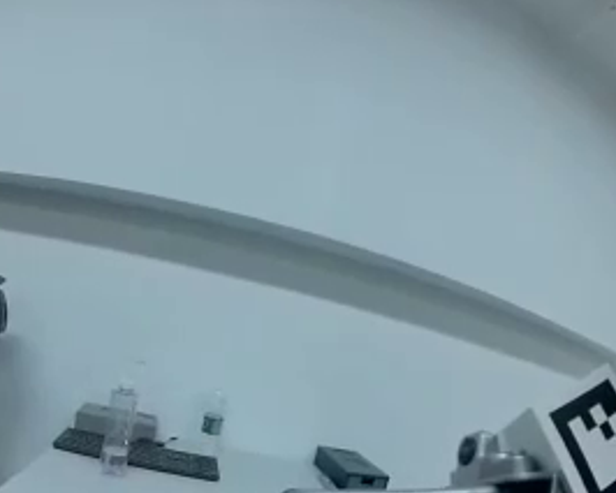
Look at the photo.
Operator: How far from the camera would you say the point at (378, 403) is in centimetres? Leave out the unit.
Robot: 115.9
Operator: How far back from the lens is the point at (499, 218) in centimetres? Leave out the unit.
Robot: 131.0
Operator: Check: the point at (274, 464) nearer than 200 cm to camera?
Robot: Yes.
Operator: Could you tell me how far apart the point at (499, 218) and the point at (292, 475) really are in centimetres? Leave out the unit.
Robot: 115.0
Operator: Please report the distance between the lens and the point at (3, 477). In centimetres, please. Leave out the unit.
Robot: 70.3
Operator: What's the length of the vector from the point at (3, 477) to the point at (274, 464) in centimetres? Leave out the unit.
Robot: 96.0
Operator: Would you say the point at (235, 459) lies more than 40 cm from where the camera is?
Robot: Yes.
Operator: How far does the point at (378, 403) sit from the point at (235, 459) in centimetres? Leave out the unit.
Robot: 54.3
